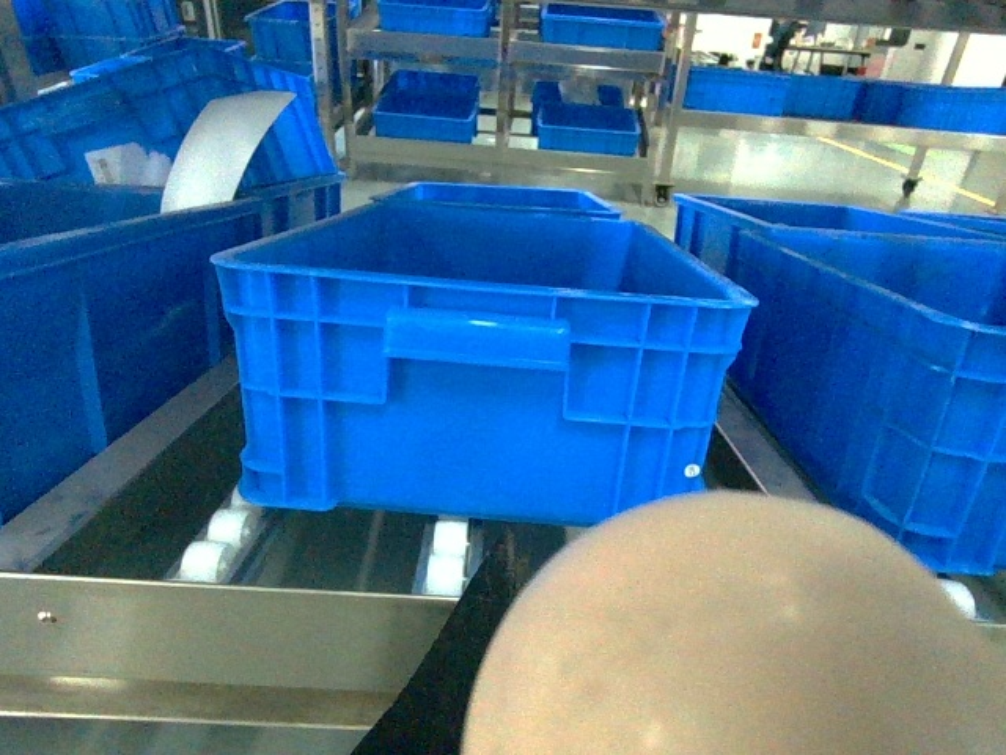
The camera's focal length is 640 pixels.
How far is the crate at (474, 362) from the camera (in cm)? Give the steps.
True size ≈ 28.9 cm
Edges: (237, 348), (722, 377)
Size in pixels = √((722 - 237)² + (377 - 348)²) = 486 px
Depth = focal length · true size / size in pixels = 640 · 28.9 / 486 = 38.1 cm
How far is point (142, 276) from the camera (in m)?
0.486
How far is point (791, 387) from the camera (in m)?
0.563
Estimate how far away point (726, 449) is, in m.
0.508
